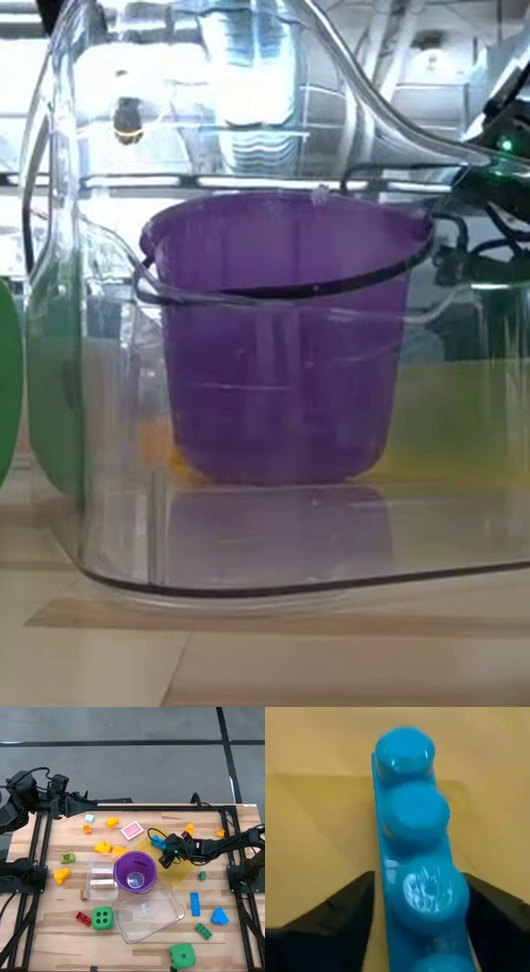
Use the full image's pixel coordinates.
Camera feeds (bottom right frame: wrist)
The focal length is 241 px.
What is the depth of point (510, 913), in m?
0.068
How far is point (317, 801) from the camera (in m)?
0.160
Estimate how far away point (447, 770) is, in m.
0.175
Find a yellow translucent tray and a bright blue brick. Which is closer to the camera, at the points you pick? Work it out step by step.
Yellow translucent tray: at (269, 833), depth ≈ 14.9 cm
Bright blue brick: at (412, 839), depth ≈ 8.5 cm
Compare the depths: 8.5 < 14.9
Closer to the camera: bright blue brick
